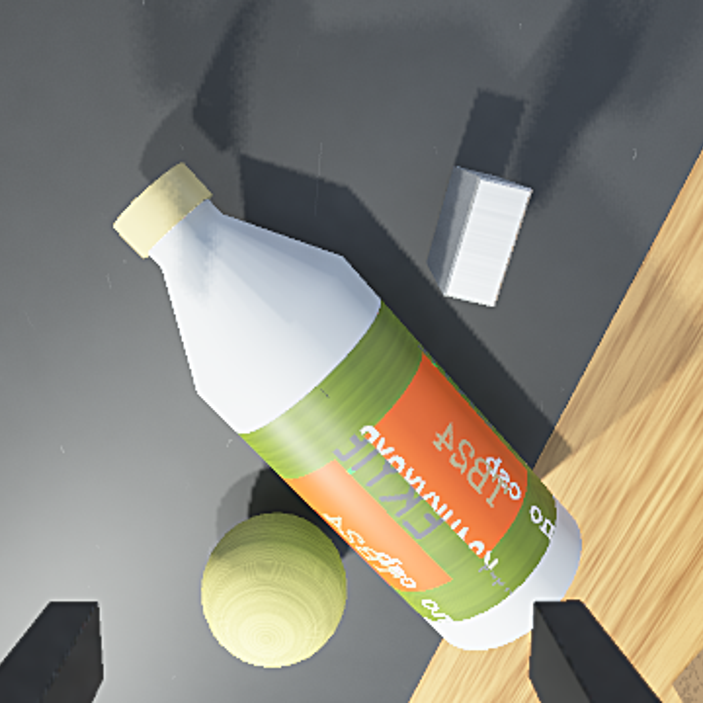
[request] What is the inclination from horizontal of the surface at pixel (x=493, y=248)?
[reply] around 0 deg
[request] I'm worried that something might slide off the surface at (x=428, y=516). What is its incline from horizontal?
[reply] around 7 deg
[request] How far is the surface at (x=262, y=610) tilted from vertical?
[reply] around 67 deg
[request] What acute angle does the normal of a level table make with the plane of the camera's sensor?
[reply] around 71 deg
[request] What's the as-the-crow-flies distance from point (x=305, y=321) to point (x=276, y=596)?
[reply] around 4.1 in
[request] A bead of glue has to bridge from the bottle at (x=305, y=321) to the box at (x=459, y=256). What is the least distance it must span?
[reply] around 0.7 in
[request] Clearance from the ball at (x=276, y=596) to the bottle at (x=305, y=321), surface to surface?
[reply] around 0.5 in
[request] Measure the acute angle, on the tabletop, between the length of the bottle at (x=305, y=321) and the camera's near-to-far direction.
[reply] around 41 deg
